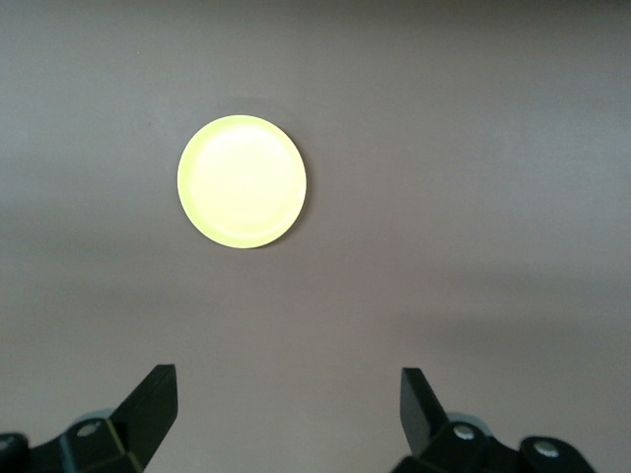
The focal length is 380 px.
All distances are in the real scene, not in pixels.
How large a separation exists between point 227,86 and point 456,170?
13.56 inches

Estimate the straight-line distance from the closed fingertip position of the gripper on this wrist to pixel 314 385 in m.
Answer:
0.459

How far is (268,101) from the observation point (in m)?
0.538

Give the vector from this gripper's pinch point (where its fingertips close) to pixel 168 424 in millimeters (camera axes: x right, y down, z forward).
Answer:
(-46, 10, -21)

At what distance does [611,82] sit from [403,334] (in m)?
0.438

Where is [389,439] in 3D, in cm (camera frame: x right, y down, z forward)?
(11.2, 31.5, 59.1)

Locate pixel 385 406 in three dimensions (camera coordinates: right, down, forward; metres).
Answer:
(0.103, 0.259, 0.584)

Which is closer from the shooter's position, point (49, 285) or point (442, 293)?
point (442, 293)

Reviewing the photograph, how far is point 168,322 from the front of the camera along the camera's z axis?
59.8 centimetres

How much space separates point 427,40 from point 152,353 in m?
0.618

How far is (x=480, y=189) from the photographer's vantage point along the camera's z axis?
528mm

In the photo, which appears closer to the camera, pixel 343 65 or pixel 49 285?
pixel 343 65

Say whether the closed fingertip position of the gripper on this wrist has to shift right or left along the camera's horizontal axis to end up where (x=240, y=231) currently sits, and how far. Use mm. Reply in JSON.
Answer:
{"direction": "left", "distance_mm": 104}

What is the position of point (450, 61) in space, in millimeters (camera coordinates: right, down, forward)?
(178, -237, 509)

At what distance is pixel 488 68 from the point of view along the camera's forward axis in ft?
1.661

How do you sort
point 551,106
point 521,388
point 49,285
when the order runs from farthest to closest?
1. point 49,285
2. point 521,388
3. point 551,106

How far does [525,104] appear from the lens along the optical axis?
50.8cm

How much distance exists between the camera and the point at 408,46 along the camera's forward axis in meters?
0.512

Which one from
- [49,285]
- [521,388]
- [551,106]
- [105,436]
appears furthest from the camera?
[49,285]

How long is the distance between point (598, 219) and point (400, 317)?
304 millimetres

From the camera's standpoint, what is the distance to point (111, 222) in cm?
58.4

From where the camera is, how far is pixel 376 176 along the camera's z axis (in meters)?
0.539

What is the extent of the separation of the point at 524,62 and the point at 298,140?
1.045ft

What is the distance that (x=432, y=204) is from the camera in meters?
0.537

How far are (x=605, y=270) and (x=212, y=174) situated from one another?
574mm

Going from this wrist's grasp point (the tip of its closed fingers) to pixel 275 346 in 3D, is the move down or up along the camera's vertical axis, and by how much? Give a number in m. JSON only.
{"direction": "down", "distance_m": 0.107}

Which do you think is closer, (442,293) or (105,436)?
(105,436)
